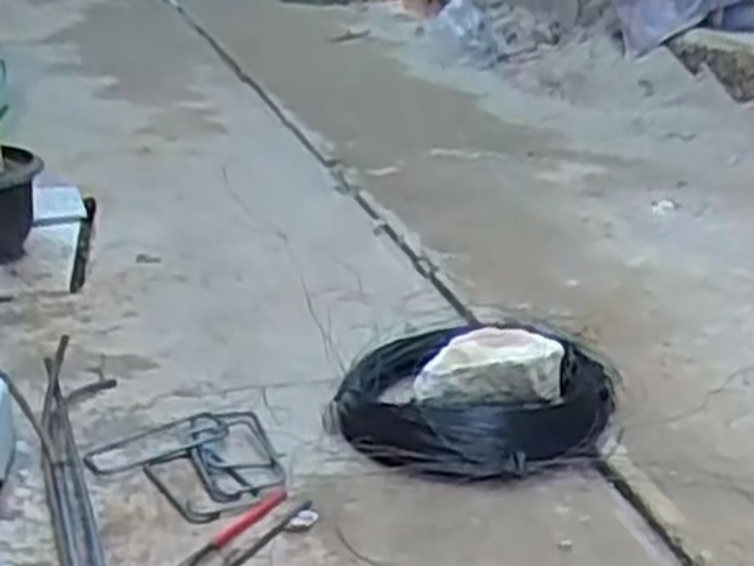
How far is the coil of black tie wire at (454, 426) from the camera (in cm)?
120.3
